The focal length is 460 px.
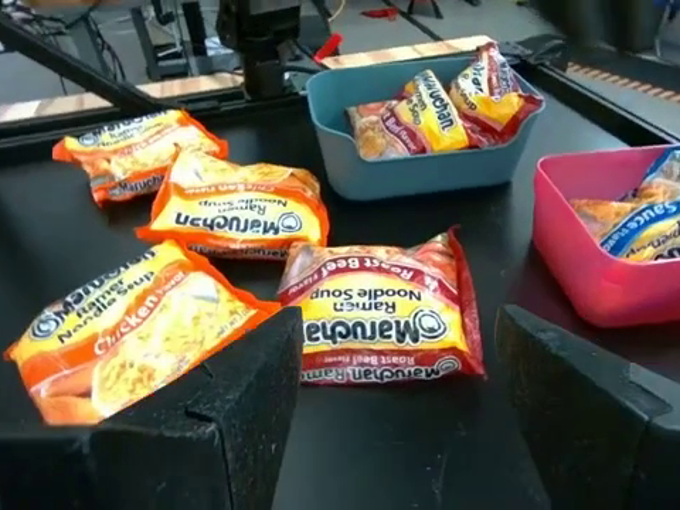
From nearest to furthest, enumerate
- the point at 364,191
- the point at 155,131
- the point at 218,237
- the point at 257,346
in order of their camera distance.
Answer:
the point at 257,346 < the point at 218,237 < the point at 364,191 < the point at 155,131

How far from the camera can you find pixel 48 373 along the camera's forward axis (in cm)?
27.0

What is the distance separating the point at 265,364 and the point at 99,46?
1.670 m

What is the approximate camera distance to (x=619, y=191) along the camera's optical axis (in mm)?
353

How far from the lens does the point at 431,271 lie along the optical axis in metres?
0.297

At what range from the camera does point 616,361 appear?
0.248ft

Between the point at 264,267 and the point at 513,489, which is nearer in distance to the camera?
the point at 513,489

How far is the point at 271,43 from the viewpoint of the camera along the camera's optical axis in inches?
21.51

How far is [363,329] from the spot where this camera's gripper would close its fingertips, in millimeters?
166

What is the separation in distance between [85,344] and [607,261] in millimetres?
303

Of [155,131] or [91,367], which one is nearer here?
[91,367]

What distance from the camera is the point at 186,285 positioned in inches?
11.79

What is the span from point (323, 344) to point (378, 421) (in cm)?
5.3

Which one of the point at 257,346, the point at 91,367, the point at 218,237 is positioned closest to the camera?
the point at 257,346

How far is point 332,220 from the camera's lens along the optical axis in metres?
0.408

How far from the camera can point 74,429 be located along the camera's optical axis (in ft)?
0.124

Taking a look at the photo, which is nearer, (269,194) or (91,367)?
(91,367)

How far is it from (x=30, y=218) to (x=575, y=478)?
0.492 metres

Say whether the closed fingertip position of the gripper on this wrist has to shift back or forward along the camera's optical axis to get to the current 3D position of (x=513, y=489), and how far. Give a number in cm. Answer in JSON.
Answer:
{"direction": "forward", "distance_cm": 12.1}

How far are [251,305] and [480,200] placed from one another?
232 mm

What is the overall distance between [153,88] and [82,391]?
1.672ft

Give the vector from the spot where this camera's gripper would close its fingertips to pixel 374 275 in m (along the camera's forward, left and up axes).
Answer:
(0.181, -0.004, 0.006)

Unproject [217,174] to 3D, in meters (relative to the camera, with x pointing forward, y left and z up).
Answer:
(0.395, 0.101, 0.066)

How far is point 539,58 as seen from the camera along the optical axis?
604mm

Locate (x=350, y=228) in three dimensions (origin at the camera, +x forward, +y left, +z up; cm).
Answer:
(39.7, -1.0, 2.2)

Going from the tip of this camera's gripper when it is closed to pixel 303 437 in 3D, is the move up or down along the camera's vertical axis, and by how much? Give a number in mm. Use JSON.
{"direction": "down", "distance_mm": 82}

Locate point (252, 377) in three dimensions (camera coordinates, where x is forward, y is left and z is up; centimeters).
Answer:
(7.3, 1.3, -1.9)
